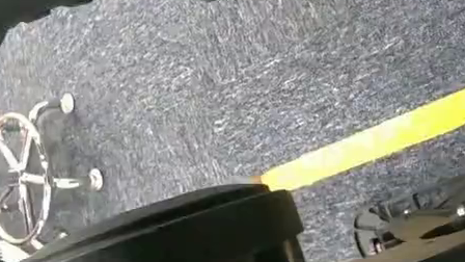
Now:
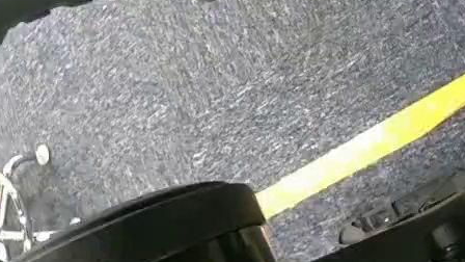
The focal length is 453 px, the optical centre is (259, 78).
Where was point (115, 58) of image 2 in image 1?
[145, 15]
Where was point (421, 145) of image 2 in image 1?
[451, 139]
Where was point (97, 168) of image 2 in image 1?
[118, 123]
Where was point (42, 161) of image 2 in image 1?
[66, 110]
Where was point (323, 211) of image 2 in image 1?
[341, 193]
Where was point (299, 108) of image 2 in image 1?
[327, 87]
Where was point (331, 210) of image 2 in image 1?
[349, 193]
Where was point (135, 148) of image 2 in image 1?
[158, 107]
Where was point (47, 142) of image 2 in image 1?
[72, 92]
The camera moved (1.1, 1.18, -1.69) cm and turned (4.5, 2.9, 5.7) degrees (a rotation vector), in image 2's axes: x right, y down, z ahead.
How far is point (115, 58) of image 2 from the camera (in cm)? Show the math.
Same point in image 1: (145, 15)
Lens distortion: small
With the camera's turn undone = (145, 15) rotated by (-4.5, -2.9, -5.7) degrees = (117, 63)
Disparity in y = 63 - 58 = 5 px, too small to triangulate
Depth ≈ 98.9 cm
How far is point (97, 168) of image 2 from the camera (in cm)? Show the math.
Same point in image 1: (118, 123)
Lens distortion: small
With the camera's turn undone = (118, 123) rotated by (-4.5, -2.9, -5.7) degrees = (98, 176)
Disparity in y = 176 - 168 = 8 px, too small to triangulate
Depth ≈ 98.1 cm
